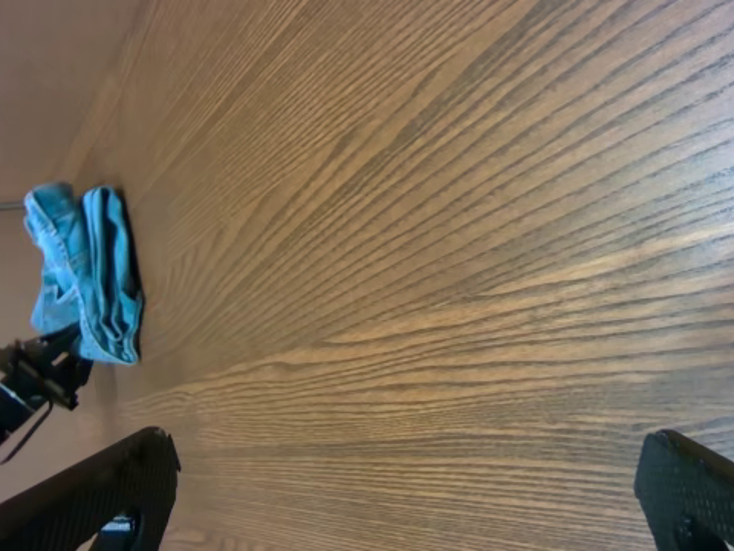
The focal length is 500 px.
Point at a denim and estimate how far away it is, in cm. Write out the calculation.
Location: (90, 296)
Edge pixels: (80, 203), (90, 359)
Apparent size = sqrt((90 - 80)^2 + (359 - 203)^2) = 156 px
Physical size: about 19.6 cm
Depth = focal length * physical size / apparent size = 500 * 19.6 / 156 = 62.8 cm
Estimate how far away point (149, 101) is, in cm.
50.5
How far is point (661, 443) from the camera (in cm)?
8.7
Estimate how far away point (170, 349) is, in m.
0.54
